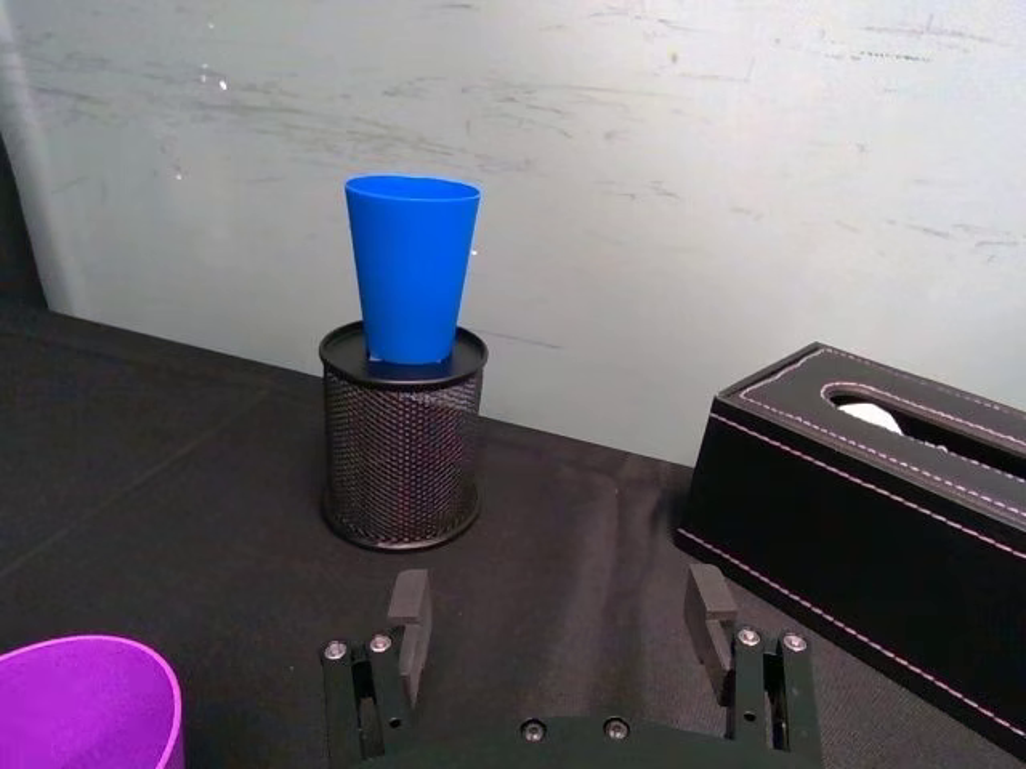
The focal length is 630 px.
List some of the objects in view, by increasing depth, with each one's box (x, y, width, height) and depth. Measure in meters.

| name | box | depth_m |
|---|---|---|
| purple cup | [0, 636, 184, 133] | 0.178 |
| blue cup | [345, 175, 136, 190] | 0.263 |
| black tissue box | [675, 344, 351, 414] | 0.264 |
| black mesh pen holder | [319, 322, 168, 228] | 0.292 |

